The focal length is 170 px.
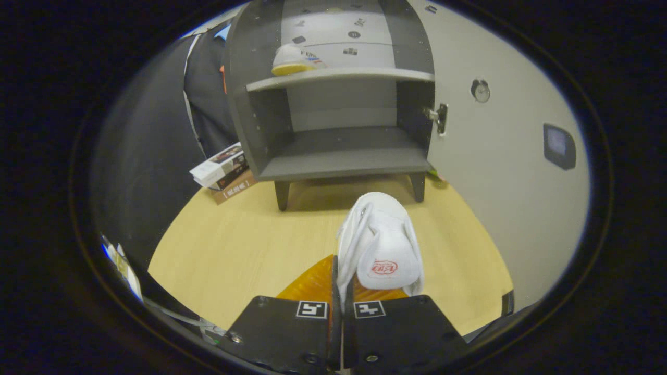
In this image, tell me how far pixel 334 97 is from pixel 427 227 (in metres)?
0.496

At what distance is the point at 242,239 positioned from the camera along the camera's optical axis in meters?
0.337

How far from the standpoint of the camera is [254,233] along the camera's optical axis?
353 mm

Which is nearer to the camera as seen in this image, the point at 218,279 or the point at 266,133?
the point at 218,279

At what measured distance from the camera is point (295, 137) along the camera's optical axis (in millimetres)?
487

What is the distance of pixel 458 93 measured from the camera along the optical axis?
0.499 feet

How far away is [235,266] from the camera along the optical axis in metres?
0.272

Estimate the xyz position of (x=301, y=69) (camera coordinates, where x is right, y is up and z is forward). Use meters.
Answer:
(-0.059, 0.232, 0.198)

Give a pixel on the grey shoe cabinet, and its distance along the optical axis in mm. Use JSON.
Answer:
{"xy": [339, 150], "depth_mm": 369}

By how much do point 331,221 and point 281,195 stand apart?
0.459 feet

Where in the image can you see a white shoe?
[380, 245]

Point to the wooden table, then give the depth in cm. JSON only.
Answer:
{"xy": [235, 249], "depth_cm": 31.1}

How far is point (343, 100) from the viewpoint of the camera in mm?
468

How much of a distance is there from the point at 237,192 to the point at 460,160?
58.8cm

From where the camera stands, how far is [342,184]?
19.07 inches

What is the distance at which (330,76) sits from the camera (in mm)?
225

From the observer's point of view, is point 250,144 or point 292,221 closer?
point 250,144

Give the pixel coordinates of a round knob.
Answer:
(480,89)

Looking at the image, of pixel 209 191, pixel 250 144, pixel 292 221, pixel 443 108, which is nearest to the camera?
pixel 443 108

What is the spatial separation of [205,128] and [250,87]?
0.834 metres

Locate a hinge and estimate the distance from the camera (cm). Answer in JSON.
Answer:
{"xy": [438, 118], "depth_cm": 22.4}

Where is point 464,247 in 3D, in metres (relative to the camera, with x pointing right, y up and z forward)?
(0.248, -0.119, 0.254)
